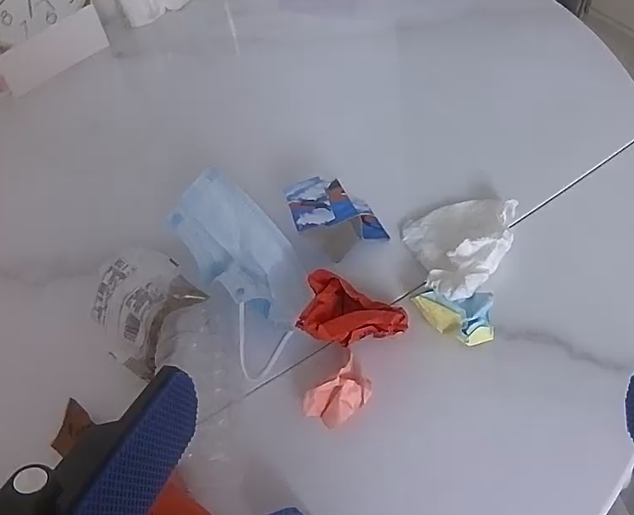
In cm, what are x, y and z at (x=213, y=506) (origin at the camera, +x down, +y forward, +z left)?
(17.5, 33.6, 7.9)

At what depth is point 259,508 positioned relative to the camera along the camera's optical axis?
1.084ft

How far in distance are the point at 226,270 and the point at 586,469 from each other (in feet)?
0.992

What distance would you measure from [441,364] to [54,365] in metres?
0.342

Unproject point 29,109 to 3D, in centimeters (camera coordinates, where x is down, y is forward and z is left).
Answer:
(-22.2, 72.2, 47.2)

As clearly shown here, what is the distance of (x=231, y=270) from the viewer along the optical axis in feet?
1.324

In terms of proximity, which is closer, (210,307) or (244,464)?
(244,464)

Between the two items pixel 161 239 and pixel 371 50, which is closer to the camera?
pixel 161 239

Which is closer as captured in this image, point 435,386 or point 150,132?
point 435,386

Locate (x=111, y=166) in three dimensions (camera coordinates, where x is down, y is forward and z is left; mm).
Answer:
(-103, 582, 248)

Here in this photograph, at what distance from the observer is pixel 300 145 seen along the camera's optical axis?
0.534 m

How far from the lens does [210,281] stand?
1.343 feet

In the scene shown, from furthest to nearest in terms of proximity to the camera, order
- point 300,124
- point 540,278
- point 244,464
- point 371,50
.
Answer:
point 371,50, point 300,124, point 540,278, point 244,464

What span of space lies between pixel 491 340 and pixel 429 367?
0.168ft

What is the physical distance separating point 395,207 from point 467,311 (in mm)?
134

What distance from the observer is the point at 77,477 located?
0.256 feet

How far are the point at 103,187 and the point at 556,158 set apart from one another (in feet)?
1.606

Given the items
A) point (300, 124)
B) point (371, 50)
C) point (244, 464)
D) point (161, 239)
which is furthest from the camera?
point (371, 50)

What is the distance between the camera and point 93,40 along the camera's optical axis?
0.764 meters

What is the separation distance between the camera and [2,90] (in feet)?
2.542

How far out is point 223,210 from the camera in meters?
0.415

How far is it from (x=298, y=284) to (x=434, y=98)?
0.267m

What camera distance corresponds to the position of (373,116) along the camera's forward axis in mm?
540
